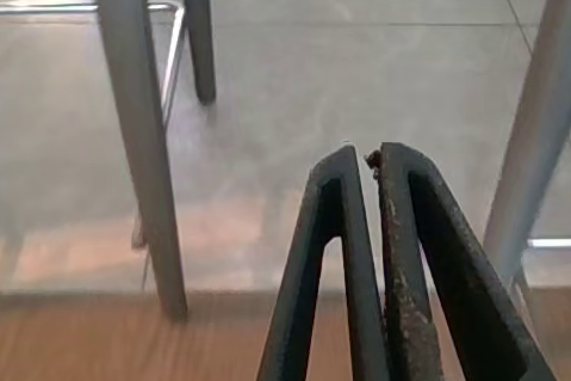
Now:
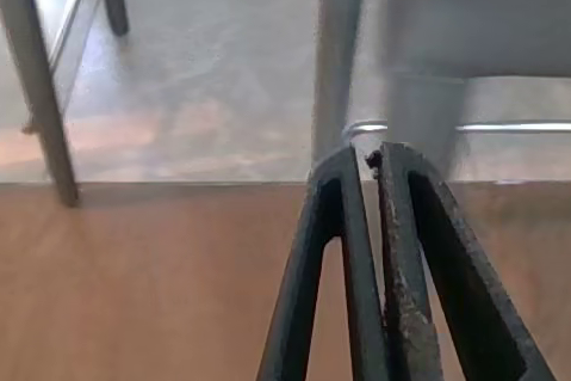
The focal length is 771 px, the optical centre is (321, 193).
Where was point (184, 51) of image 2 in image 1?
[278, 123]
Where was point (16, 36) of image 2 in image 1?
[137, 149]
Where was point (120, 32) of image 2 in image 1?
[207, 101]
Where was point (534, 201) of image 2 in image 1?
out of view
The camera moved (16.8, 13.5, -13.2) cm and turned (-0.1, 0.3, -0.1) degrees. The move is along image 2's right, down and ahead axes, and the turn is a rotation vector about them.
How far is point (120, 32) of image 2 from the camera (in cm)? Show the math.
In image 1: (207, 101)
Lens distortion: small
Without the rotation = (207, 101) rotated by (0.1, -0.3, 0.1) degrees = (203, 99)
Shift in x = 203 − 120 = 83 px
Pixels from centre = 203 − 321 = -118 px
Depth = (focal length × move right − pixels from centre × move ahead) / shift = (771 × 16.8 − (-118) × (-13.2)) / 83 = (12952.8 − 1557.6) / 83 = 11395.2 / 83 = 137.3 cm
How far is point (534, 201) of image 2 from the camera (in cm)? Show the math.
In image 1: out of view, so can't triangulate
Depth ≈ 111.3 cm
